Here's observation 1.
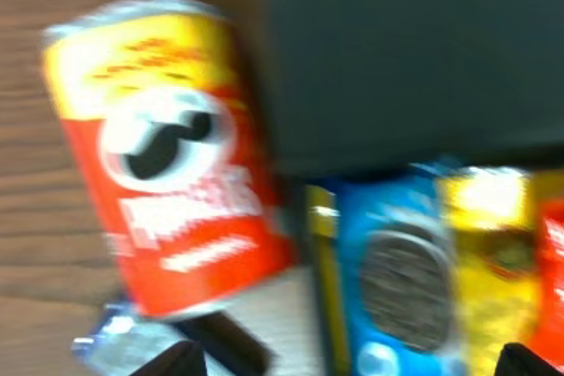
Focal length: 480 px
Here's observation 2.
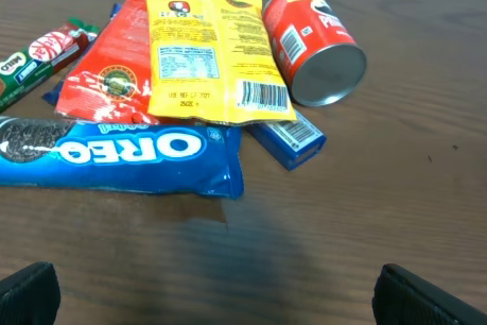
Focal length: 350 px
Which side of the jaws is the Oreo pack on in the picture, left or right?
left
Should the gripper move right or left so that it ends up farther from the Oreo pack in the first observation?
left
